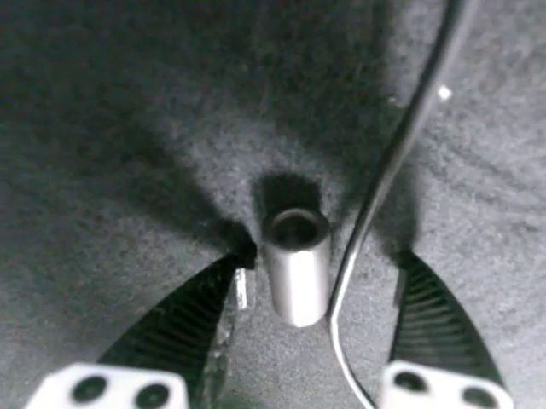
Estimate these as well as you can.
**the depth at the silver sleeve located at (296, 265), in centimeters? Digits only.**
11

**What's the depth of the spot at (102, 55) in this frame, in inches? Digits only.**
4

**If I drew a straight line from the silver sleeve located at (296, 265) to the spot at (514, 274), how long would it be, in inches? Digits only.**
3

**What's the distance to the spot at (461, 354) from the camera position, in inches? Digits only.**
3

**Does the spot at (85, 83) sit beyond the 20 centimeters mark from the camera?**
no

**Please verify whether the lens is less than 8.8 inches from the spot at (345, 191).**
yes

